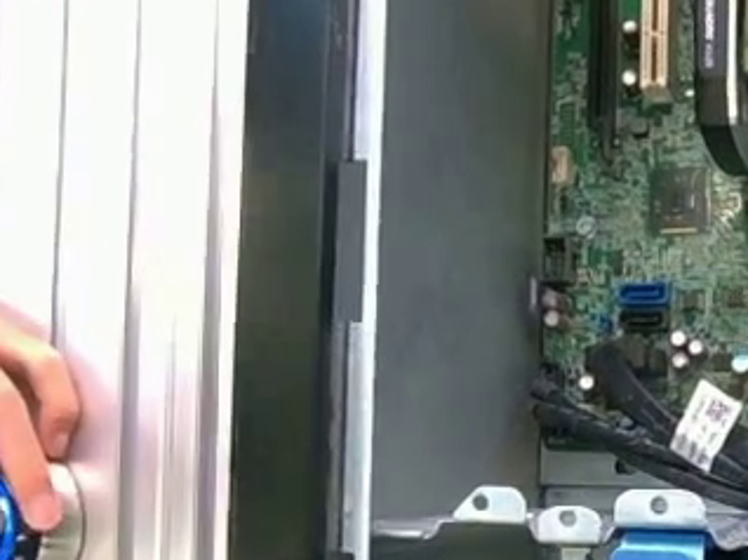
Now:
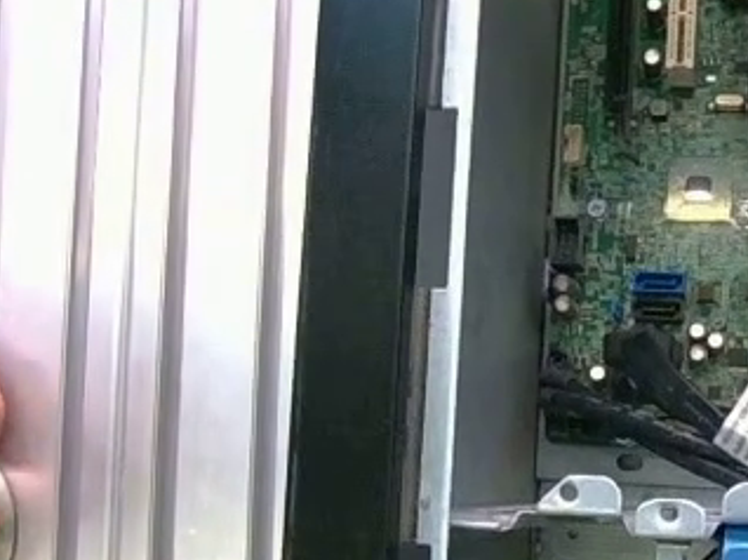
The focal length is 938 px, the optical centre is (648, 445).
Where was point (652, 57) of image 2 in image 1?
[629, 77]
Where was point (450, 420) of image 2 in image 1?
[368, 440]
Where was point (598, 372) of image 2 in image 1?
[587, 382]
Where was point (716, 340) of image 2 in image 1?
[696, 346]
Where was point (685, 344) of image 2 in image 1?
[668, 352]
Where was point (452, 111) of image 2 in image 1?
[362, 163]
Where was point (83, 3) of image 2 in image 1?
[134, 65]
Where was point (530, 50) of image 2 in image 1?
[506, 82]
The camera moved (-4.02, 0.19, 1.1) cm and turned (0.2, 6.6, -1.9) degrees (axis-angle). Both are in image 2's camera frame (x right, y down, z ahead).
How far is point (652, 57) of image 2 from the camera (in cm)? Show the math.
Match in image 1: (629, 77)
Lens distortion: small
Corrected for the turn = (629, 77) rotated by (-0.2, -6.6, 1.9) degrees = (533, 76)
Parallax in x = 533 - 652 = -119 px
Pixels from centre = 533 - 648 = -115 px
Depth = (focal length * move right - pixels from centre * move ahead) / parallax = (938 * (-4.02) - (-115) * 1.1) / (-119) = (-3770.76 - (-126.5)) / (-119) = -3644.26 / (-119) = 30.6 cm
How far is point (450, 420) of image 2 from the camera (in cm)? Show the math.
Match in image 1: (368, 440)
Lens distortion: small
Corrected for the turn = (368, 440) rotated by (-0.2, -6.6, 1.9) degrees = (246, 432)
Parallax in x = 246 - 450 = -204 px
Pixels from centre = 246 - 648 = -402 px
Depth = (focal length * move right - pixels from centre * move ahead) / parallax = (938 * (-4.02) - (-402) * 1.1) / (-204) = (-3770.76 - (-442.2)) / (-204) = -3328.56 / (-204) = 16.3 cm
